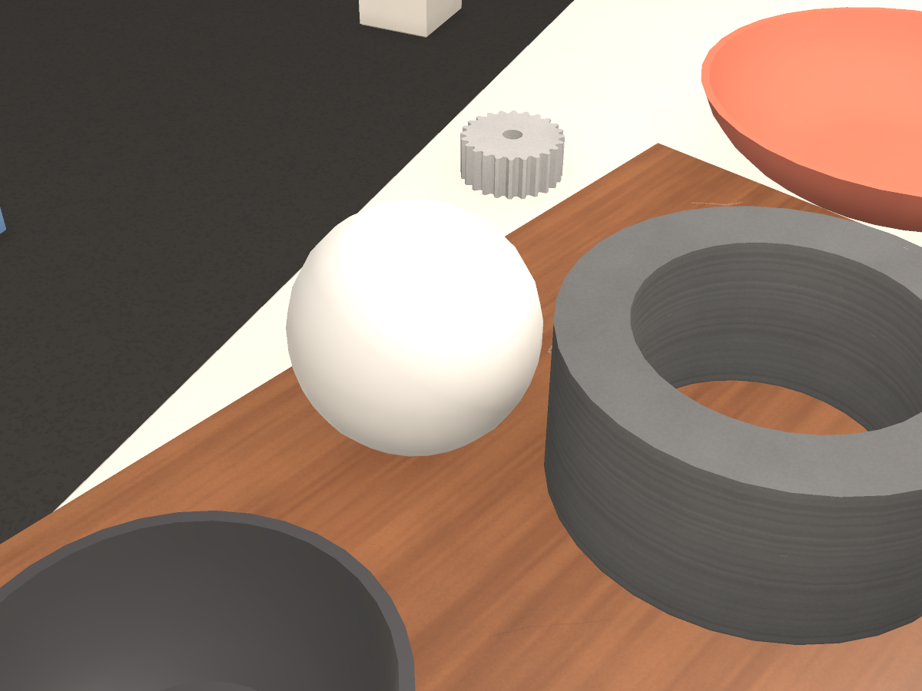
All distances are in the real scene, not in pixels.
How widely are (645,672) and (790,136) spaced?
25.9 centimetres

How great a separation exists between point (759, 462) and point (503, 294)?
7.4 cm

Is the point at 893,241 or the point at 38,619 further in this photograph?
the point at 893,241

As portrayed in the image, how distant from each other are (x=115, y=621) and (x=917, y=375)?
20.3 cm

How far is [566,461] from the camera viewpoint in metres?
0.28

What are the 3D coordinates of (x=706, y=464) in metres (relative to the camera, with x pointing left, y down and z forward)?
(-0.051, 0.025, 0.245)

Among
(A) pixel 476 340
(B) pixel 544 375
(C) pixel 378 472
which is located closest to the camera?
(A) pixel 476 340

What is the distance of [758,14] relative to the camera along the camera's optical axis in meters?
0.56

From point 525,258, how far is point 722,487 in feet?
0.53

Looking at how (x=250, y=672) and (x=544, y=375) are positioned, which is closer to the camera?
(x=250, y=672)

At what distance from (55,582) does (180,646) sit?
0.03 meters

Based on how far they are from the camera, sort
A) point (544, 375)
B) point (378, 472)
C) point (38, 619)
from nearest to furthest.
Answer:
point (38, 619) < point (378, 472) < point (544, 375)

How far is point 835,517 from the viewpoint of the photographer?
241 mm

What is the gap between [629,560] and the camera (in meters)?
0.27

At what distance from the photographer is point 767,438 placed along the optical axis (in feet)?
0.82

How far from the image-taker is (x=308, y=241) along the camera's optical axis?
203.0 cm

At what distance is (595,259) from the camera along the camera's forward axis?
0.30 m

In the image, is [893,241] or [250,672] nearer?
[250,672]

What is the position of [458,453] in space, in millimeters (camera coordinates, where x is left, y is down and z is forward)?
(1, 29, 317)

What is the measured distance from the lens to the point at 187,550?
0.25m

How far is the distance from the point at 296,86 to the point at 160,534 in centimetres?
235.2

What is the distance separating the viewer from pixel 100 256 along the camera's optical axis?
1991 millimetres

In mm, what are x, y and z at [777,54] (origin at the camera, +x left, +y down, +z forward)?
(-126, -116, 466)
